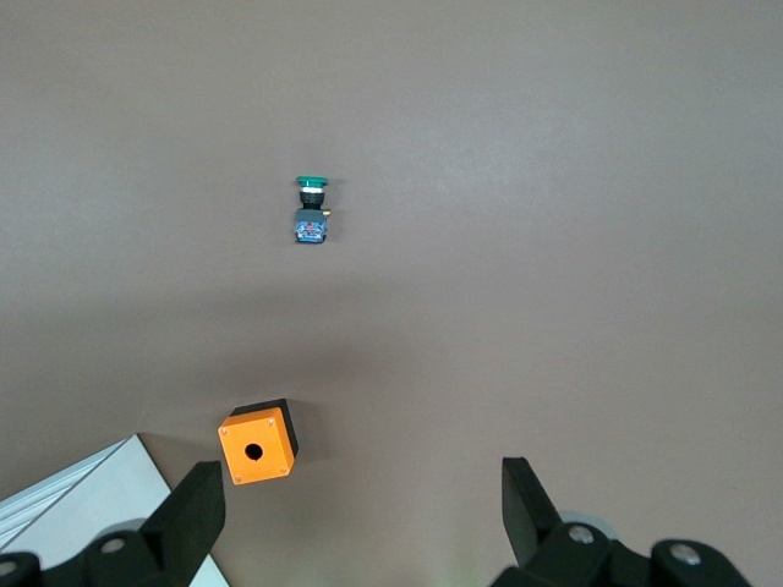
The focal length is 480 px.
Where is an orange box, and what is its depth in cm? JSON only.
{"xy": [259, 443], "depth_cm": 57.7}
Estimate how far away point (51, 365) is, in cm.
62.3
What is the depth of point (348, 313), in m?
0.614
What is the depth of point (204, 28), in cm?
55.4
